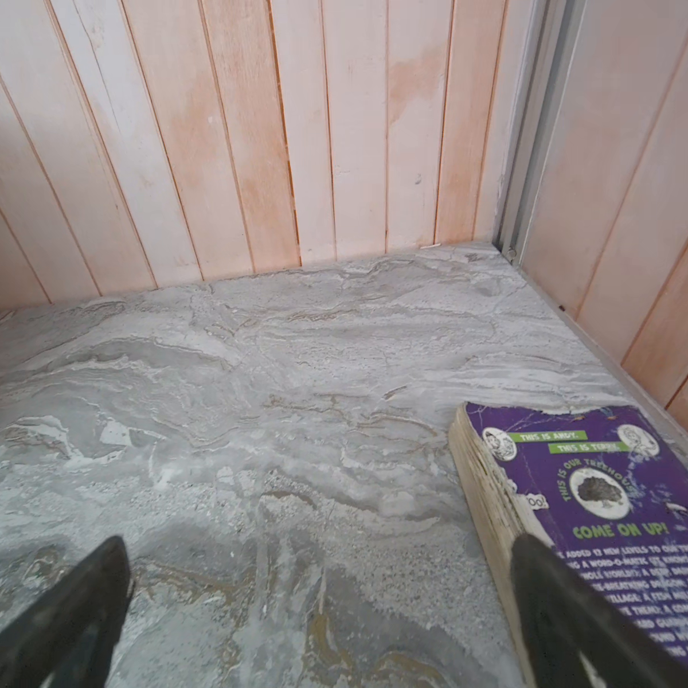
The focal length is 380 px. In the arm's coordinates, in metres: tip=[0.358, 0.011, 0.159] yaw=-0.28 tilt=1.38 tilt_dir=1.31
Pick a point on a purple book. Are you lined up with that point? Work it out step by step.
Purple book: at (629, 536)
Where the gripper would land if it went straight down: below the image
Gap right in the image ~ 0.153 m
Gap up in the image ~ 0.054 m
Image right, in the arm's axes = (cos(yaw), sin(yaw)) = (cos(-0.28), sin(-0.28)) = (0.961, -0.276)
Image up, in the arm's axes = (-sin(yaw), cos(yaw)) = (0.276, 0.961)
Move = gap right * image right + gap up * image up = 0.153 * (0.961, -0.276) + 0.054 * (0.276, 0.961) = (0.162, 0.010) m
Target = tip + move = (0.358, 0.011) + (0.162, 0.010) = (0.520, 0.021) m
Distance to move = sqrt(0.162**2 + 0.010**2) = 0.162 m
Lined up (within 0.02 m)? 0.162 >= 0.02, so no
